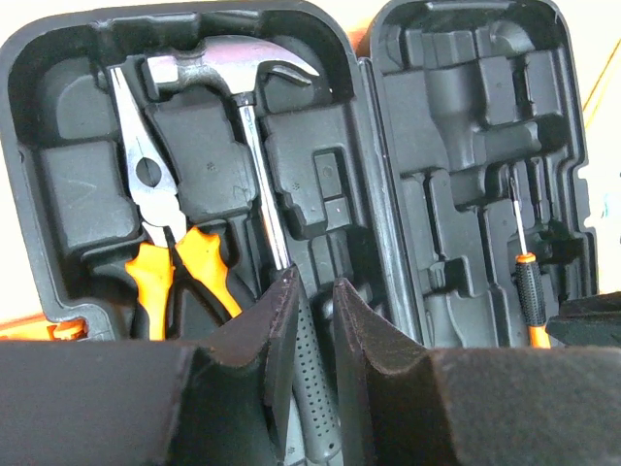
Input: If each object's y is its pixel distance from the top edge of the image, which is farther from zero, the screwdriver seen at [527, 267] or the hammer seen at [225, 63]?
Output: The screwdriver
Input: For someone being photographed and looking back at this camera, is the screwdriver seen at [527, 267] on their left or right?
Output: Left
Input: If the screwdriver seen at [527, 267] gets towed away from the middle of the image, which side goes first, right or left?
Output: Right
